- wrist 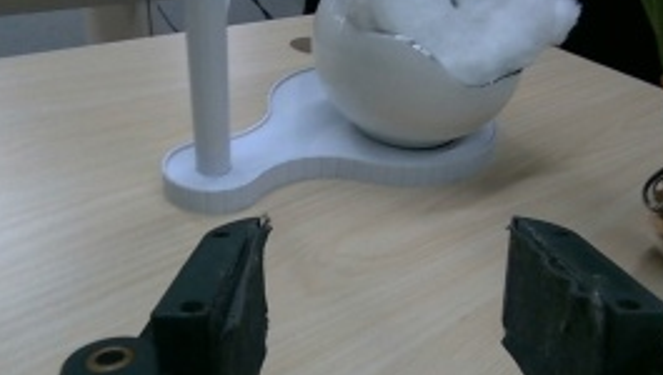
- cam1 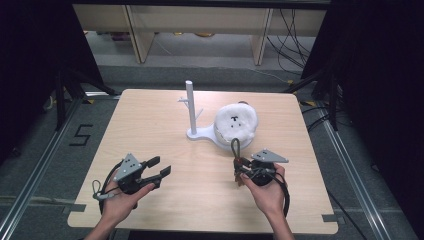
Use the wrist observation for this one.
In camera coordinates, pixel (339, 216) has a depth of 0.308 m.
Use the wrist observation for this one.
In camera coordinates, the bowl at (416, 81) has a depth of 0.299 m.
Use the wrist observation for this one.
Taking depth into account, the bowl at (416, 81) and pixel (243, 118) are 0.147 m apart.
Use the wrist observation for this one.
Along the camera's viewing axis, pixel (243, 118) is 0.396 m out.
